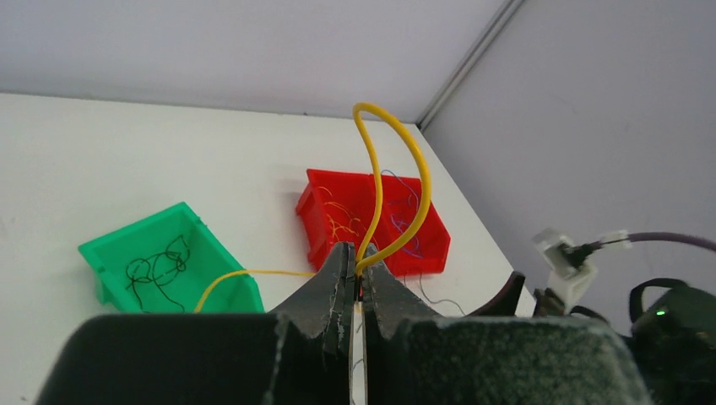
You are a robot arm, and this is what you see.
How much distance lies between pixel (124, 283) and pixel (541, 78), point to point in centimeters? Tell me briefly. approx 83.9 cm
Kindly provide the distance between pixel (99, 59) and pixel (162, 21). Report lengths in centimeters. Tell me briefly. I'd say 11.4 cm.
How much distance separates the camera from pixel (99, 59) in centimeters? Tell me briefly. Its depth is about 55.5 cm.
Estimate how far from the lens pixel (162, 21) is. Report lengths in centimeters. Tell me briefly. About 55.1 cm from the camera.
